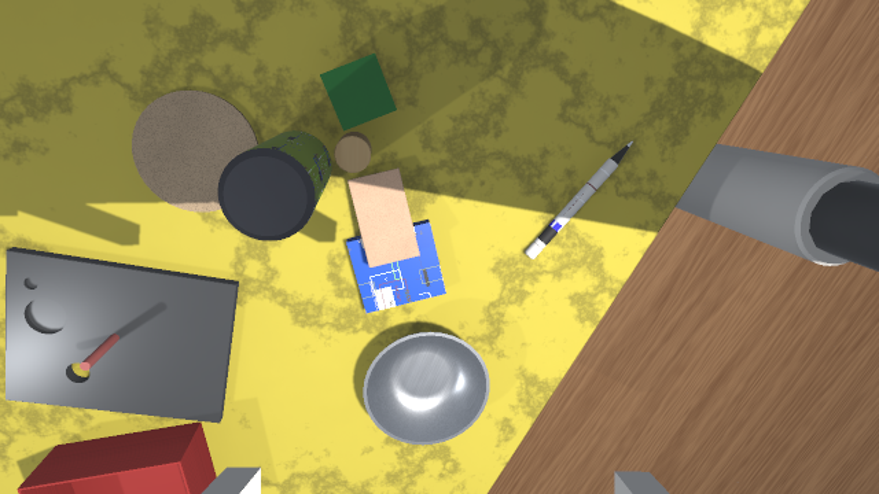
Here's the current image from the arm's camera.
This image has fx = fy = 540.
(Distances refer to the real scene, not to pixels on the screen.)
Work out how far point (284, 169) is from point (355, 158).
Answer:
9.7 centimetres
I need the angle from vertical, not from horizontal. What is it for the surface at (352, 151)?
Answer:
90 degrees
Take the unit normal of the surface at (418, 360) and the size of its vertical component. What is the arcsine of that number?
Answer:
90 degrees
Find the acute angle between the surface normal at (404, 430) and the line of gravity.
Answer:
61 degrees
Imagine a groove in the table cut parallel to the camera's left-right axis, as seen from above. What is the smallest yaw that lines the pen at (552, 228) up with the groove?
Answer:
49 degrees
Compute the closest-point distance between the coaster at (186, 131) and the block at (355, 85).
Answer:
6.7 centimetres
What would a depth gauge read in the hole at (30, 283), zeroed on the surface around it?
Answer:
0.4 centimetres
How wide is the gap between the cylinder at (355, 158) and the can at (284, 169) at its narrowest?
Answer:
0.7 centimetres
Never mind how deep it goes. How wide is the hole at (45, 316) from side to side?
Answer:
3.1 centimetres
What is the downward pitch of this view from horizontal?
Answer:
72 degrees
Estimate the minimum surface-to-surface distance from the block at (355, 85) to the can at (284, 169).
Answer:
2.2 centimetres
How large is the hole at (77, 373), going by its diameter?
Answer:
1.9 centimetres
